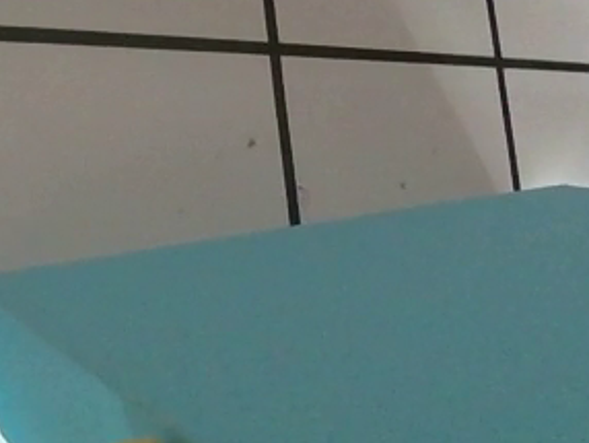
**Tell me the distance from the viewpoint to the point at (561, 172). Report lengths in cm.**
31.1

**Let me know the depth of the point at (517, 314). Report lengths in cm.**
13.0

**What distance separates the point at (511, 56) from the camera (cm)?**
30.3

**depth of the point at (429, 120)
Report lengths in cm.**
27.4

**Looking at this photo, would you say the point at (64, 182) is nearer to the camera than the point at (435, 58)? True or false?**
True

**I need the actual distance from the point at (44, 207) to the point at (517, 314), not the on-screen one. Report lengths in cm.**
11.8

**What depth would a depth sensor at the camera report for the point at (44, 207) (cm)?**
19.6

**What is the true 3D distance from the point at (429, 120) to the point at (511, 56) (cm)?**
5.4

